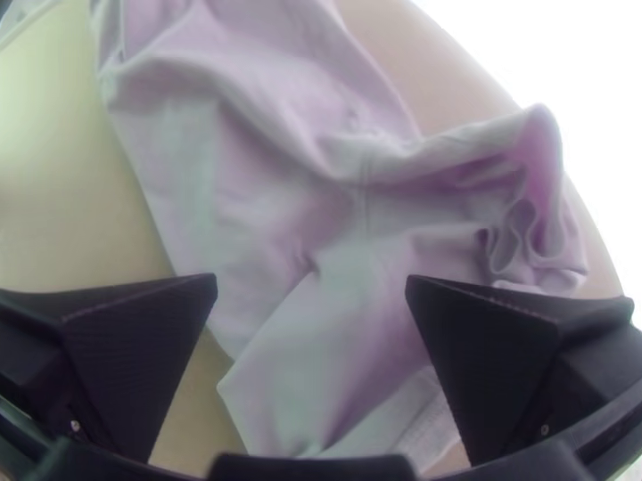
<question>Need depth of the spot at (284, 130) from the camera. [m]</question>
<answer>roughly 0.156 meters</answer>
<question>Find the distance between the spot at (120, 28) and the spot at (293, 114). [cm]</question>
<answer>roughly 17.9 centimeters</answer>
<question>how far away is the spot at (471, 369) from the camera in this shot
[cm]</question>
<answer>roughly 6.7 centimeters</answer>
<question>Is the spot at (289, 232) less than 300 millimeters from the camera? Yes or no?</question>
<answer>yes</answer>
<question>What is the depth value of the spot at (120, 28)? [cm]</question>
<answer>roughly 16.4 centimeters</answer>
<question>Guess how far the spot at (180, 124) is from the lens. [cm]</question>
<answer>roughly 15.8 centimeters</answer>
